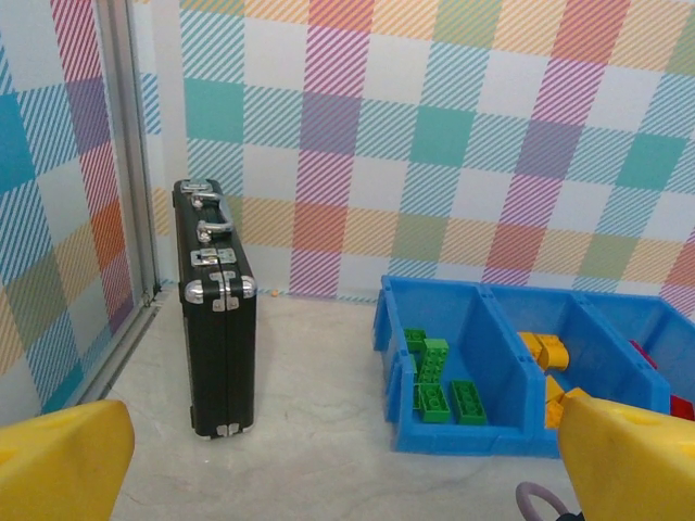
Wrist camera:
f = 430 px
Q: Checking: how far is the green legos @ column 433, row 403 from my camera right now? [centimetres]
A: Roughly 55.0 cm.
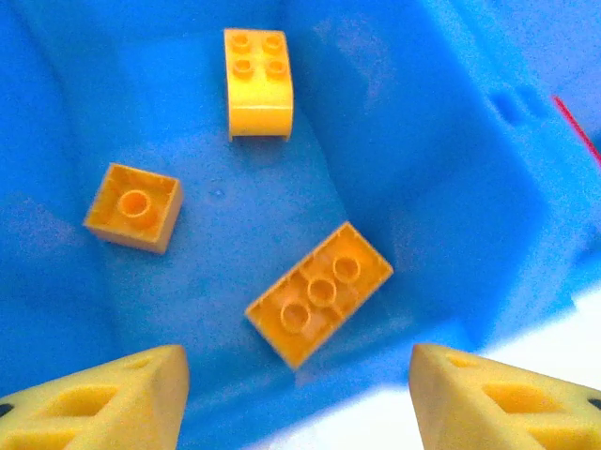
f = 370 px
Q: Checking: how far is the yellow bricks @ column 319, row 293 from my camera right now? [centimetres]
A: Roughly 16.2 cm.
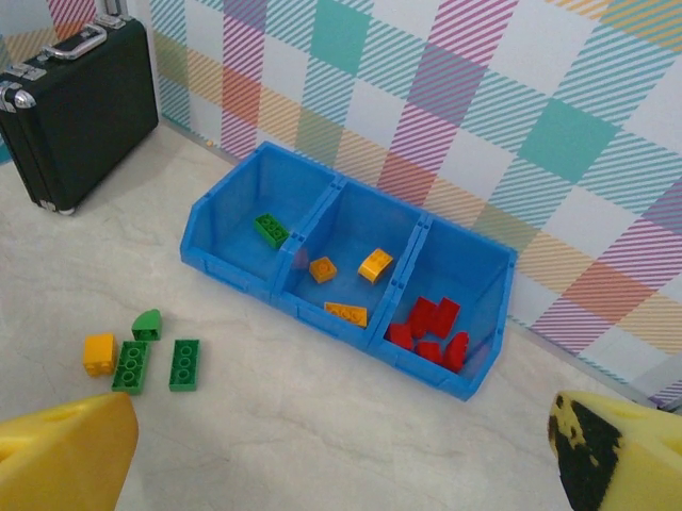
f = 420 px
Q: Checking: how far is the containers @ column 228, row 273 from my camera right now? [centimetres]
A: Roughly 59.9 cm.
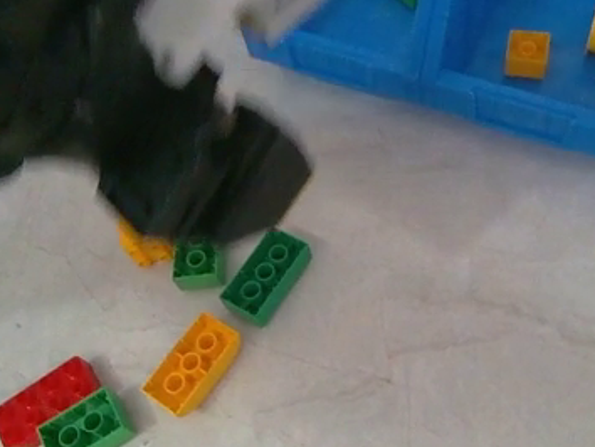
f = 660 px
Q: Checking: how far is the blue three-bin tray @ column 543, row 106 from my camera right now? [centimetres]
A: Roughly 44.0 cm.
